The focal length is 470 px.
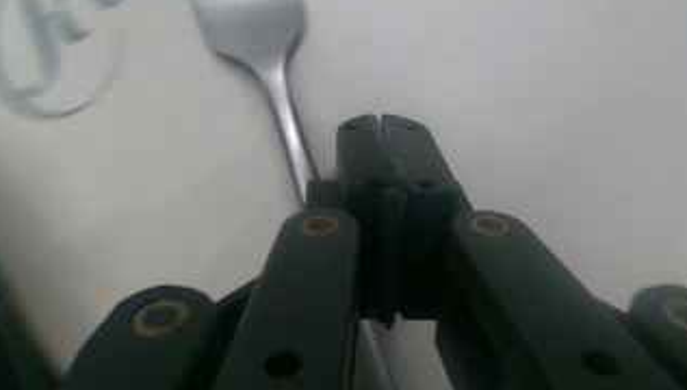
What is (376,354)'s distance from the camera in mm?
109

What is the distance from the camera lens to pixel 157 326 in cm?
6.1

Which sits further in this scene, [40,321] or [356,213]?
[40,321]

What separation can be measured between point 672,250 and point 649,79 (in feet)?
0.139

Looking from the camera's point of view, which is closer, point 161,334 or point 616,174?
point 161,334

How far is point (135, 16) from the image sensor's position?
0.354ft

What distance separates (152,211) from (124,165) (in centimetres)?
1.2

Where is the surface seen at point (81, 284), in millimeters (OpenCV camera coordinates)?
(-59, 20, 105)

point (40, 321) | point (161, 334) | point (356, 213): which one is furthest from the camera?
point (40, 321)

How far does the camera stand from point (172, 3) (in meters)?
0.108

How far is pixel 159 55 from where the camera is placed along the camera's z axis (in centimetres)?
10.8

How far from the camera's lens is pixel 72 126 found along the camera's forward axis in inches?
4.19

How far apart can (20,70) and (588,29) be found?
0.133 m

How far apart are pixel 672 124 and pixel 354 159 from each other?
3.29 inches

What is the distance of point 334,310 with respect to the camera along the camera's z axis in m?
0.061

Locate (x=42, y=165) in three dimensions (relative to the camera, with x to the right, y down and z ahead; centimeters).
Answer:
(-6.8, -0.7, 10.6)

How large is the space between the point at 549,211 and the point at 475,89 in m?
0.034

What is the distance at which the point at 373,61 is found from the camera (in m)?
0.110

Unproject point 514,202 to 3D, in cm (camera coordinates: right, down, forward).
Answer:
(4.1, 0.2, 11.1)

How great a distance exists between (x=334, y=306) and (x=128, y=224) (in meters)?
0.066

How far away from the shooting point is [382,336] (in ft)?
0.360

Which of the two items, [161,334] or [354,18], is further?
[354,18]

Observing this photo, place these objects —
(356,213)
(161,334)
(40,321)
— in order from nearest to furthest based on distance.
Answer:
(161,334)
(356,213)
(40,321)
